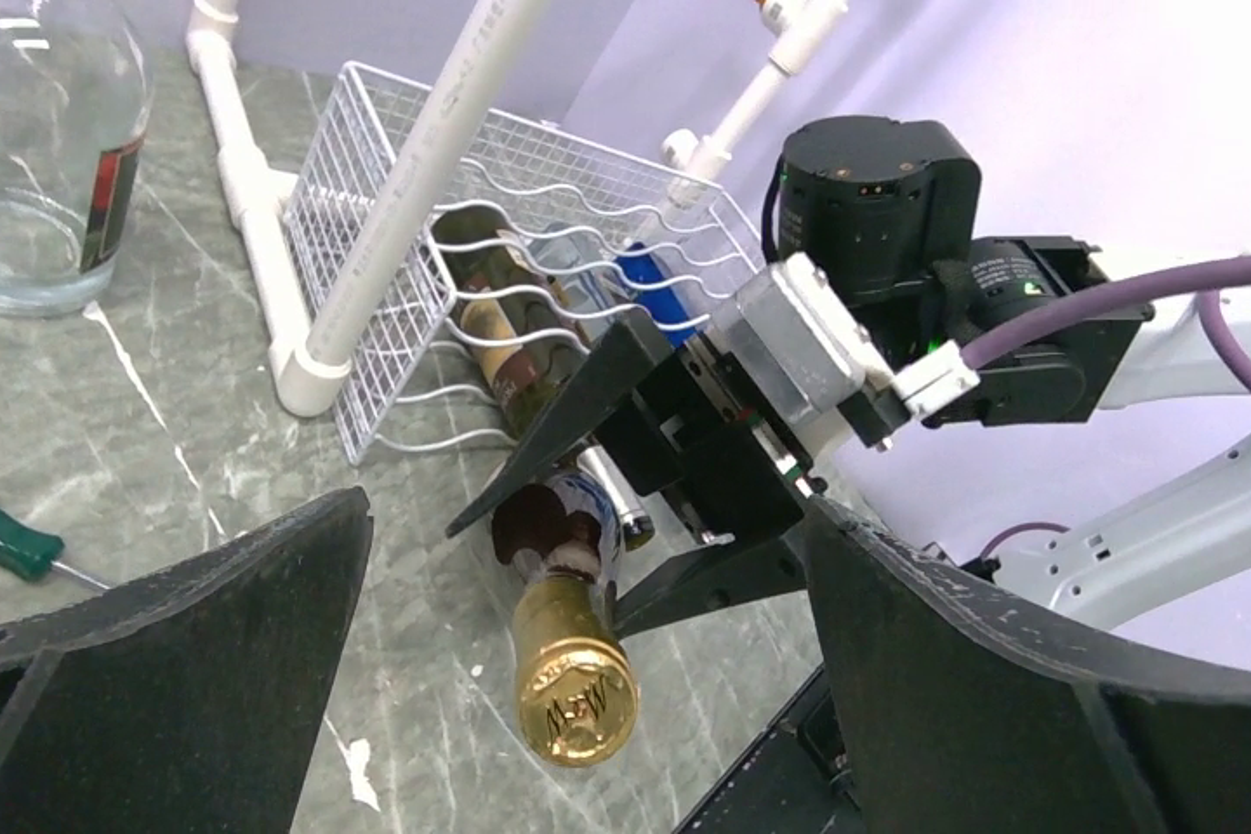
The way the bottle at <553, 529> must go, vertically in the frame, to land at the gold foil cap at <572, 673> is down.
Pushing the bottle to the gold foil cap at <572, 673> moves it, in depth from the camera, closer
